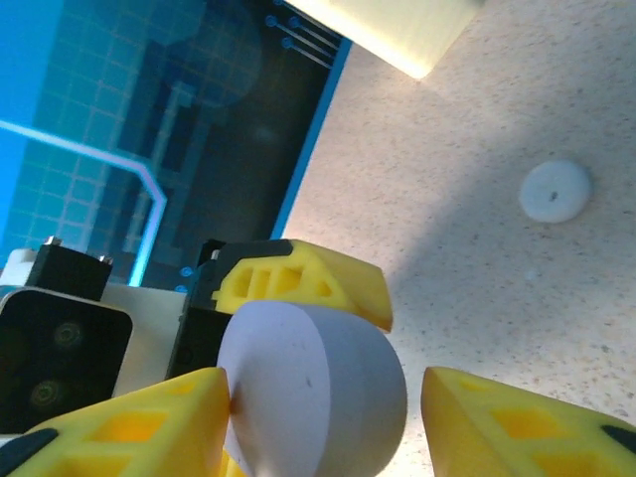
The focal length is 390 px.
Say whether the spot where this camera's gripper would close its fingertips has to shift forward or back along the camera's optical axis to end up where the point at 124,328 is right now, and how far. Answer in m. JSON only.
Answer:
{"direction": "forward", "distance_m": 0.042}

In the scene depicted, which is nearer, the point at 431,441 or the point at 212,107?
the point at 431,441

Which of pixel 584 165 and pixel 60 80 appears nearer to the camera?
pixel 584 165

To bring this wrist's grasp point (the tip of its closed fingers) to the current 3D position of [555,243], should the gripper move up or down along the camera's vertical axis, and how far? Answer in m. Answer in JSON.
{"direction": "up", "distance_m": 0.034}

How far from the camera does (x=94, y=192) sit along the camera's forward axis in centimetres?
61.4

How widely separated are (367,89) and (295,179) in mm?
221

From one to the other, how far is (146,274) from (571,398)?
2.101 ft

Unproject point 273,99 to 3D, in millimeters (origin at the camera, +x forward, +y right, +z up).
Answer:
(701, -82, 257)

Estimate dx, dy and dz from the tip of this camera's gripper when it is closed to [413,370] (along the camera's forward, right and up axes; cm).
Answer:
(28.6, 9.1, -9.0)

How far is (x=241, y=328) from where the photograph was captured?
10.3 centimetres

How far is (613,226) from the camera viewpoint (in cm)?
26.6

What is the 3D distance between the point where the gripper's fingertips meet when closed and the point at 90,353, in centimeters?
8.3

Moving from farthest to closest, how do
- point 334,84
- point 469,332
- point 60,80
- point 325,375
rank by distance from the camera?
point 334,84 → point 60,80 → point 469,332 → point 325,375

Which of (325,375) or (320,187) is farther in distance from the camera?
(320,187)

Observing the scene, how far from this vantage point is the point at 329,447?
0.069 metres

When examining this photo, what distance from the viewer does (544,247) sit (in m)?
0.303

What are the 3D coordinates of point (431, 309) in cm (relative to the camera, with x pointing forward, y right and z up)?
(38.0, 11.0, -6.6)

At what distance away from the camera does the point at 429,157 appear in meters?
0.437

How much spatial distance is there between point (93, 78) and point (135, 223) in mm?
228

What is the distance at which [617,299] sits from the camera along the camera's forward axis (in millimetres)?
253

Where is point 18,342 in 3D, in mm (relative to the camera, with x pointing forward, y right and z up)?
(112, -87, -29)

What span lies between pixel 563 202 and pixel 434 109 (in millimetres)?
214

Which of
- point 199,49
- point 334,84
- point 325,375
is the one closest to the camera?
point 325,375

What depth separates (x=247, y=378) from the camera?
9.3 centimetres

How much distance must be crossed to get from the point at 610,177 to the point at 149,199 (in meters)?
0.624

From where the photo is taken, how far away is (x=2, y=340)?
109 millimetres
